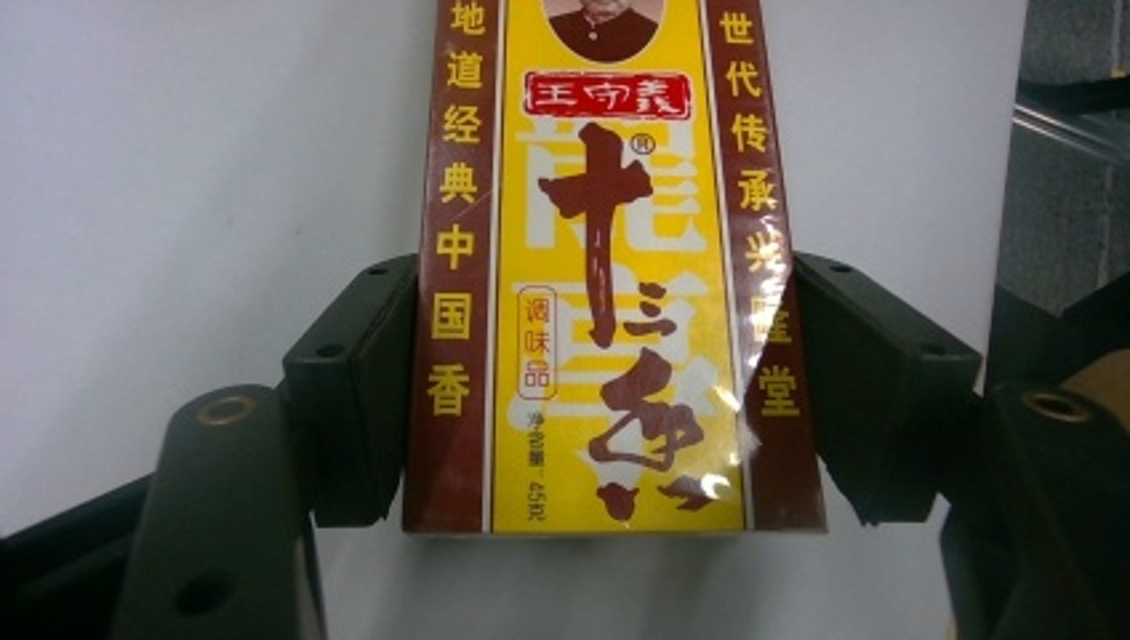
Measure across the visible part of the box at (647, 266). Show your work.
Physical span ≈ 5.3 cm
Edge pixels: (422, 266), (790, 266)
Span in pixels = 790 - 422 = 368 px
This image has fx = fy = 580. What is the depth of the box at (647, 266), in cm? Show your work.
Depth = focal length · physical span / span in pixels = 580 · 5.3 / 368 = 8.4 cm
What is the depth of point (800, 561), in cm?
10.4
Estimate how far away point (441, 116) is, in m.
0.087
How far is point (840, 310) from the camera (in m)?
0.074
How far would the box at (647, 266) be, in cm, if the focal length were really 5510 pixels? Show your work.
Depth = focal length · physical span / span in pixels = 5510 · 5.3 / 368 = 79.4 cm
